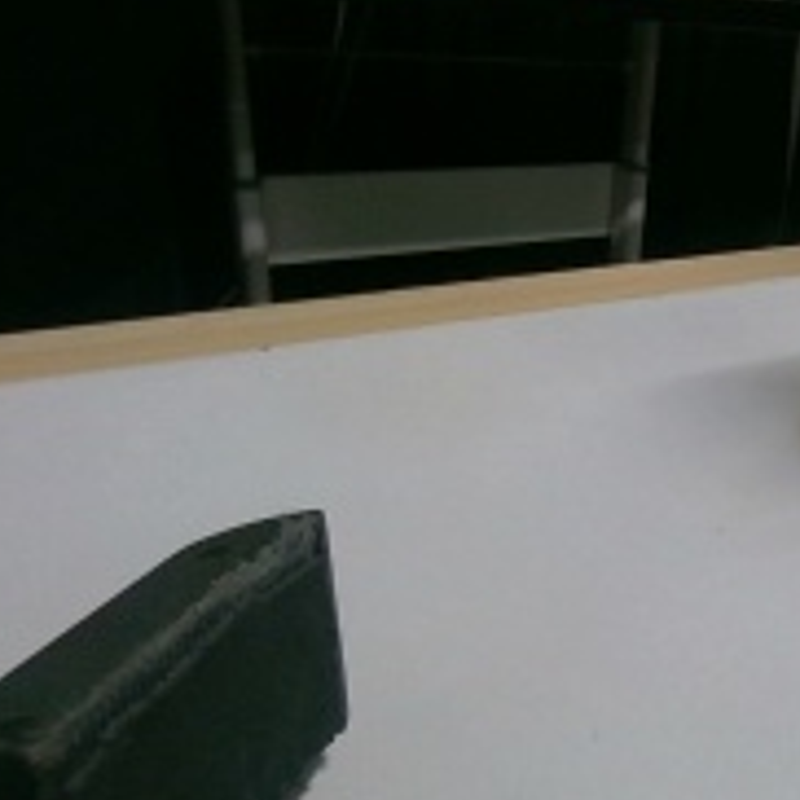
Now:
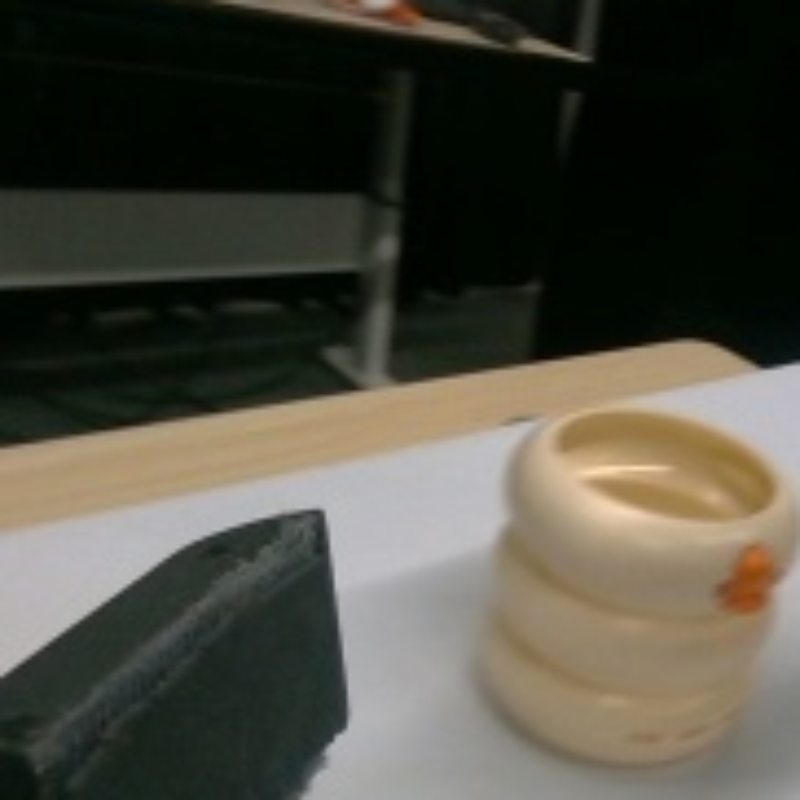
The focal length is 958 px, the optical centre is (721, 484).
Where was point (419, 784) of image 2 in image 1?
[773, 502]
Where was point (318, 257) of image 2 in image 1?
[576, 222]
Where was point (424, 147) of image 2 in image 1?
[665, 116]
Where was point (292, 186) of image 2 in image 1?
[552, 157]
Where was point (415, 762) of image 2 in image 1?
[766, 489]
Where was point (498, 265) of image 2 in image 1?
[734, 229]
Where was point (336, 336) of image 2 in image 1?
hidden
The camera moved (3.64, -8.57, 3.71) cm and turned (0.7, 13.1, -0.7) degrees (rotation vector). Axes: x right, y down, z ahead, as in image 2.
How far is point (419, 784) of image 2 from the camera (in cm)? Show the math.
Same point in image 1: (773, 502)
Lens distortion: small
With the camera's turn undone = (773, 502) rotated by (-0.7, -13.1, 0.7) degrees = (552, 513)
Shift in y = 513 - 784 = -271 px
Pixels from centre = 513 - 484 = 29 px
Depth = (focal length * move down - pixels from centre * move ahead) / shift = (958 * (-8.57) - 29 * 3.71) / (-271) = (-8210.06 - 107.59) / (-271) = -8317.65 / (-271) = 30.7 cm
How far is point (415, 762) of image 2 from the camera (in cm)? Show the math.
Same point in image 1: (766, 489)
Lens distortion: small
With the camera's turn undone = (766, 489) rotated by (-0.7, -13.1, 0.7) degrees = (545, 500)
Shift in y = 500 - 762 = -262 px
Pixels from centre = 500 - 484 = 16 px
Depth = (focal length * move down - pixels from centre * move ahead) / shift = (958 * (-8.57) - 16 * 3.71) / (-262) = (-8210.06 - 59.36) / (-262) = -8269.42 / (-262) = 31.6 cm
